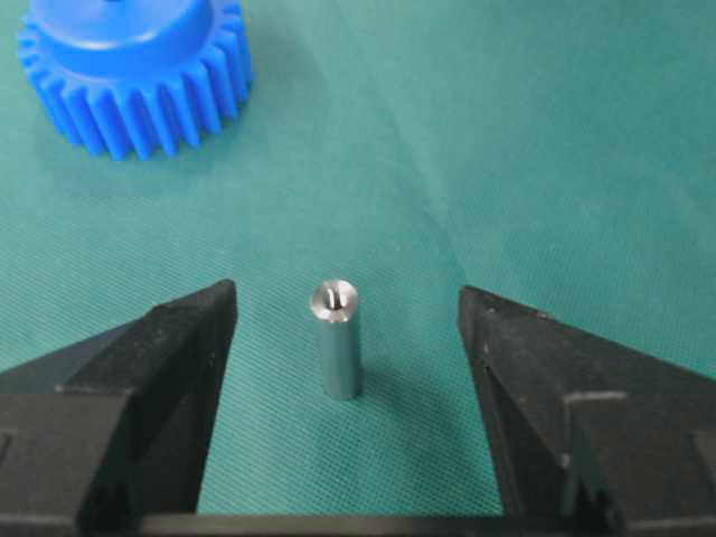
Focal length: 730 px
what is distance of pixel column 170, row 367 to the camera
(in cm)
Approximately 11.2cm.
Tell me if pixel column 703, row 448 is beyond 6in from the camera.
no
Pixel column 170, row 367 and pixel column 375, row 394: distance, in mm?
~105mm
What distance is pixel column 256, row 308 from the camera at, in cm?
It's about 22.6cm away.
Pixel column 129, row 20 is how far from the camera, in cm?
23.8cm or so.
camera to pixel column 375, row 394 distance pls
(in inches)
The camera is 8.2in from pixel column 375, row 394.
